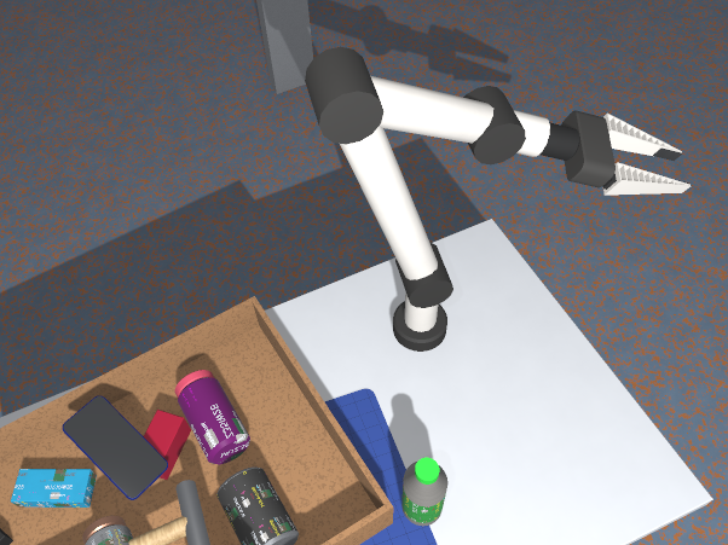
Estimate the extra distance from the camera to point column 123, row 219 compared with the phone seen at column 115, row 447. Measure in m. No need to be exact. Digits only.
Answer:
1.5
Is the bottle seen at column 423, row 492 nearer to the point the photo was taken from than point column 65, row 316? (yes/no)
Answer:
Yes
Camera distance of point column 697, row 199 in m? No need to be exact. Digits only.
Answer:
2.4
Say whether point column 484, row 319 sits closer to the lens than point column 192, row 230 does. (yes/no)
Answer:
Yes
How much distance separates the camera from point column 344, row 403 in m? No need to be exact. Digits only.
Answer:
1.1
From the camera, how far is point column 185, row 126 in m? No need to be exact. Digits only.
Answer:
2.7
What's the 3D distance the bottle seen at column 423, row 492 to the phone seen at column 115, row 447 in m? No need to be exact. Digits only.
Answer:
0.4
